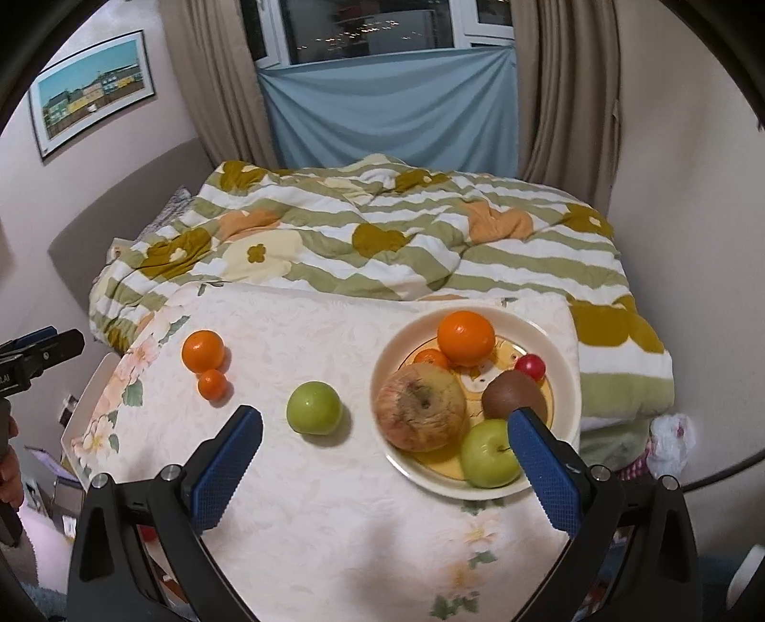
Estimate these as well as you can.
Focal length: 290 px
The small orange fruit at (466, 333) width (mm)? Answer in a sentence.
I'd estimate 56 millimetres.
Which is closer: the green apple at (487, 459), the plate at (521, 333)? Tell me briefly.
The green apple, by the look of it.
What's the depth of the small orange fruit at (466, 333) in this frame (mm)? Tell me briefly.
About 266 millimetres from the camera.
distance from camera to the red tomato at (530, 363) (mm)? Tell me briefly.
252 millimetres from the camera.
